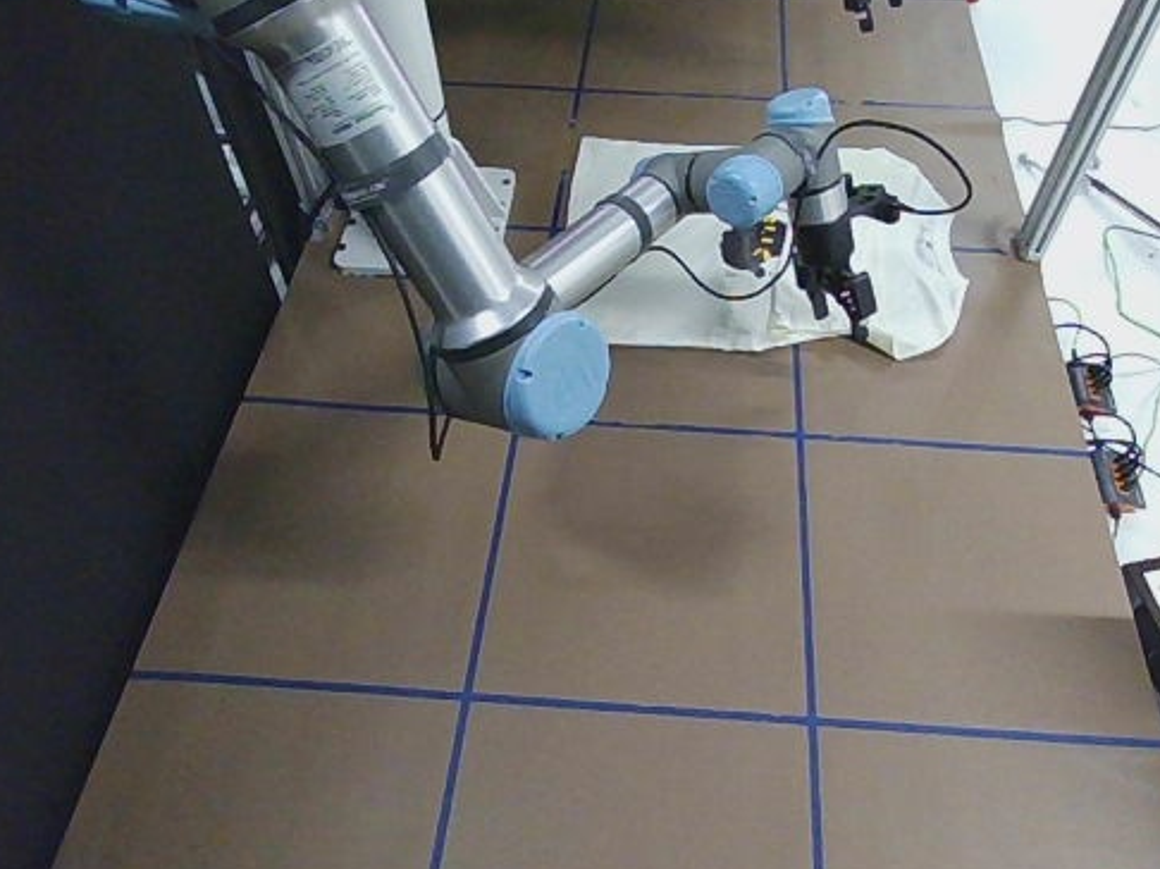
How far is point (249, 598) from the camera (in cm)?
109.0
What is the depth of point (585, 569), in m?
1.115
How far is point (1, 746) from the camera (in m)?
0.896
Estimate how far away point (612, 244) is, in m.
1.002
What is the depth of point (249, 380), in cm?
130.3
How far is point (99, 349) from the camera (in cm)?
99.6
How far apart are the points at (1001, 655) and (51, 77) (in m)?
1.203
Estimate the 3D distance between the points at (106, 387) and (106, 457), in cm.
8.2
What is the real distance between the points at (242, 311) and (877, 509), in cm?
98.3
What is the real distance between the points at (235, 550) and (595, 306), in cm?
62.1
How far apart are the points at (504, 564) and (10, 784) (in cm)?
56.1
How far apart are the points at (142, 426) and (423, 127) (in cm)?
66.2
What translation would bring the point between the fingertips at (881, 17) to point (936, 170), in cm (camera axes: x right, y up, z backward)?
13.2, -21.3, -12.3
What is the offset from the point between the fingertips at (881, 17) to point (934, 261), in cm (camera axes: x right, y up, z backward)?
8.1, -40.4, 1.6
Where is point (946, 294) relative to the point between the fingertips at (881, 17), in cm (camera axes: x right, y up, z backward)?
8.5, -46.7, 6.1
